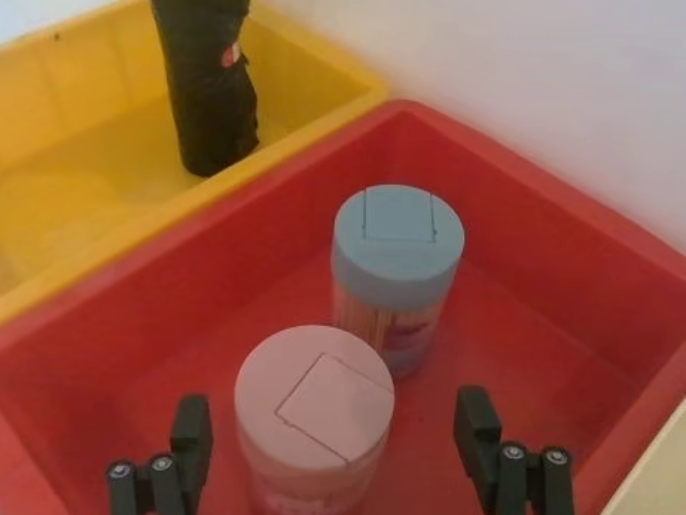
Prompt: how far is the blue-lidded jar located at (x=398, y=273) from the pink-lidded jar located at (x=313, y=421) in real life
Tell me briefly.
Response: Looks like 6.5 cm.

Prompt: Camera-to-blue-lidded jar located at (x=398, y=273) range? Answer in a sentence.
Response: It's about 21.1 cm away.

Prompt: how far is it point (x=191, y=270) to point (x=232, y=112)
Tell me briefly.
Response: Estimated: 10.7 cm.

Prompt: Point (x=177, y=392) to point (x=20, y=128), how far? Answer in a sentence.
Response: My estimate is 19.7 cm.

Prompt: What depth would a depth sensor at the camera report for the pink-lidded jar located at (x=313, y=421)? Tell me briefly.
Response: Roughly 17.1 cm from the viewpoint.

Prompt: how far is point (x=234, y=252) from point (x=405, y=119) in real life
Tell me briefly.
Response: Straight line: 11.3 cm.

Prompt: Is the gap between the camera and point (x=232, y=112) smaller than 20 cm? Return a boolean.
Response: false

